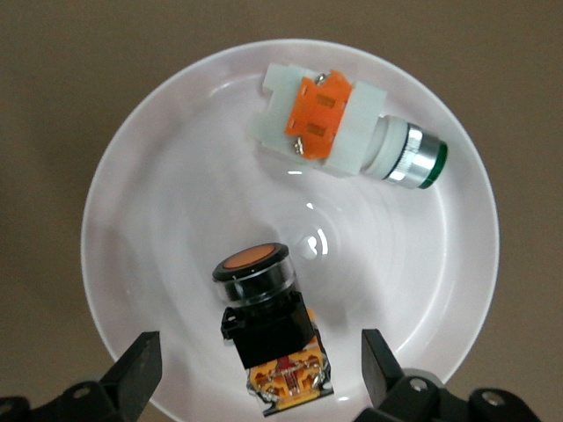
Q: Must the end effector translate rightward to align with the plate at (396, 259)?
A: Yes.
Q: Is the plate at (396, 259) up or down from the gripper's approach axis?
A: Up.
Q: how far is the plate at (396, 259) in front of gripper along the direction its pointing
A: 0.7 centimeters.
